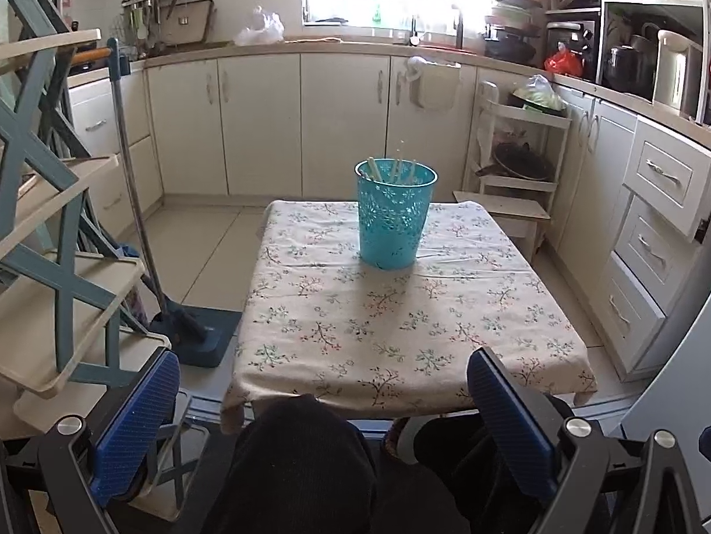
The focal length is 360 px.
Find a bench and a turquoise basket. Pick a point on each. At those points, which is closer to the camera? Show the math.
Bench: pixel (399, 326), depth ≈ 49.1 cm
Turquoise basket: pixel (396, 215), depth ≈ 54.8 cm
Comparison: 49.1 < 54.8
Closer to the camera: bench
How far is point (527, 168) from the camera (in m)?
1.291
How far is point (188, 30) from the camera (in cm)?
165.3
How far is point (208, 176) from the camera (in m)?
1.698
